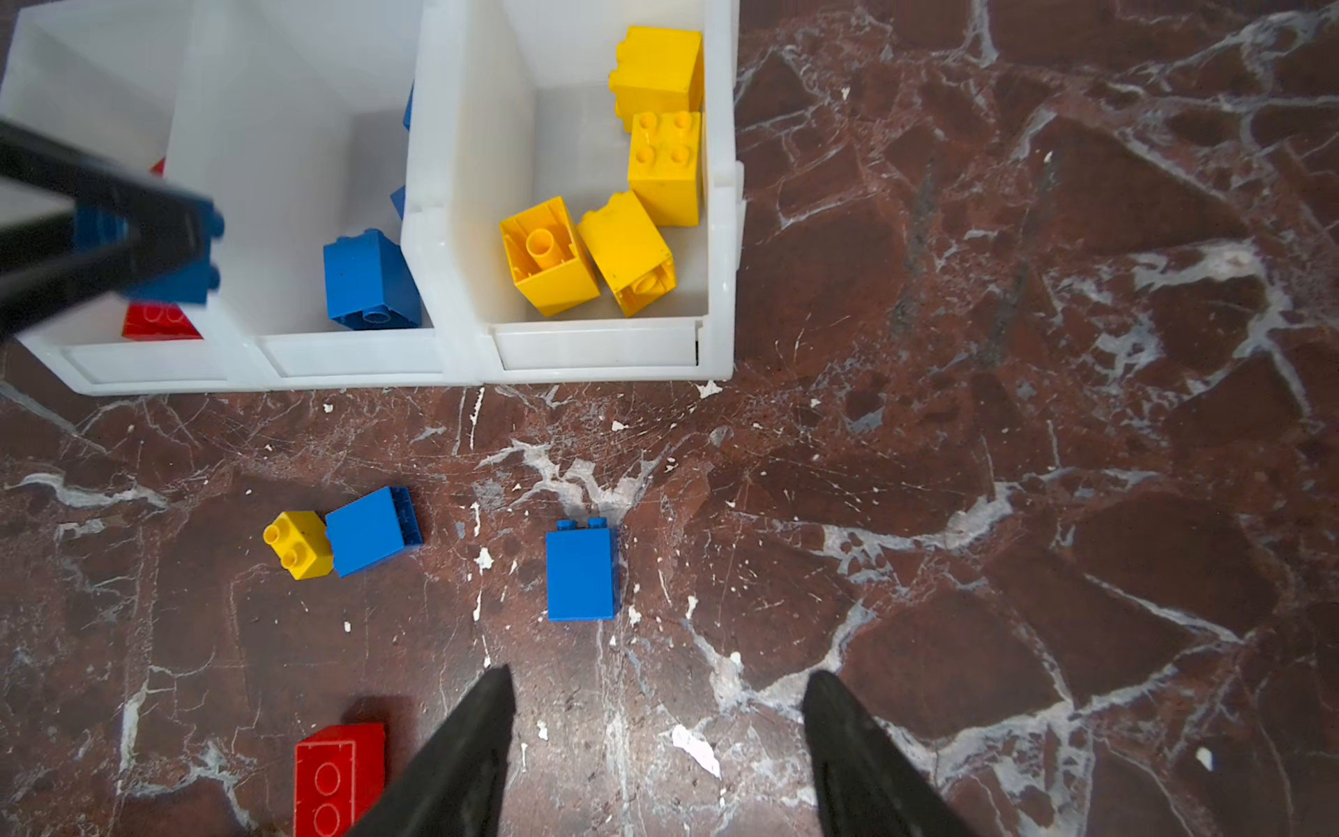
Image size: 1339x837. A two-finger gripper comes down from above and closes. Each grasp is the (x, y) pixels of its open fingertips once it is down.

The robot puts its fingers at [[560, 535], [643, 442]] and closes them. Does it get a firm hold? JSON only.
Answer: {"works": false, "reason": "finger_hits_object"}

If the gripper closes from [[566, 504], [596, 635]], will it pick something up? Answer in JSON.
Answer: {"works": true}

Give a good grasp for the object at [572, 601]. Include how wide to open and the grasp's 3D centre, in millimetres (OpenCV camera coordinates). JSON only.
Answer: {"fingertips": [[536, 569], [641, 561]], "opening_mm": 54, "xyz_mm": [-33, 67, 232]}

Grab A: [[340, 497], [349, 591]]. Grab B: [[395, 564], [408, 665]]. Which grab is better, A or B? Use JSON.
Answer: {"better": "A", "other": "finger_hits_object"}

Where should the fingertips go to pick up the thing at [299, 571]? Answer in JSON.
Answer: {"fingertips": [[345, 489], [355, 596]]}

